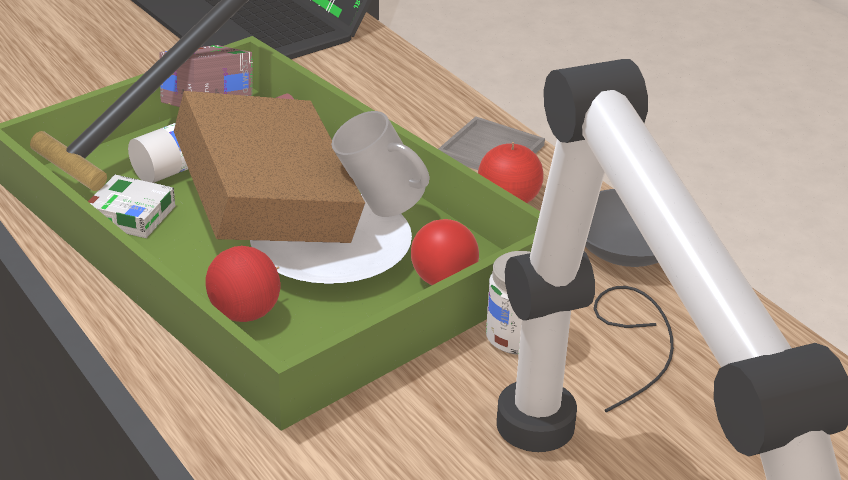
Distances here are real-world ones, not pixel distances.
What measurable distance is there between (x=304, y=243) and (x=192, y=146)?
0.174m

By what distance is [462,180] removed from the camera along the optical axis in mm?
1684

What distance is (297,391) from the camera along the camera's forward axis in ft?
4.596

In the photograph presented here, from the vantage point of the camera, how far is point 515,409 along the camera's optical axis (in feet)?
4.579

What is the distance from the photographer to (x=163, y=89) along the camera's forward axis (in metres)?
1.846

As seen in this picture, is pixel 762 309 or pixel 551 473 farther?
pixel 551 473

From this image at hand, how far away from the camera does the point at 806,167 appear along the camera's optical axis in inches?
138.68

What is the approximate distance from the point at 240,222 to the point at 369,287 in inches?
6.46

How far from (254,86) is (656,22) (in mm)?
2419

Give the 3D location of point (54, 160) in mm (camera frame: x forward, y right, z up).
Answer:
(1714, -449, 97)

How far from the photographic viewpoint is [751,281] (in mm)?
3122

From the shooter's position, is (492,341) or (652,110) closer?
(492,341)

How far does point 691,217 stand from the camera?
101.2cm

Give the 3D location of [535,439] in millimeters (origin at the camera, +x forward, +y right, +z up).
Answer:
(1382, 109, -196)

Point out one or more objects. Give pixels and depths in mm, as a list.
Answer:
- mug (380, 163): 1620 mm

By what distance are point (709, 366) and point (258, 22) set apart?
94.7 cm

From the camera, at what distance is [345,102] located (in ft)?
5.952

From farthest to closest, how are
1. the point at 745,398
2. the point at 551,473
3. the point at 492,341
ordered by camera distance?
1. the point at 492,341
2. the point at 551,473
3. the point at 745,398
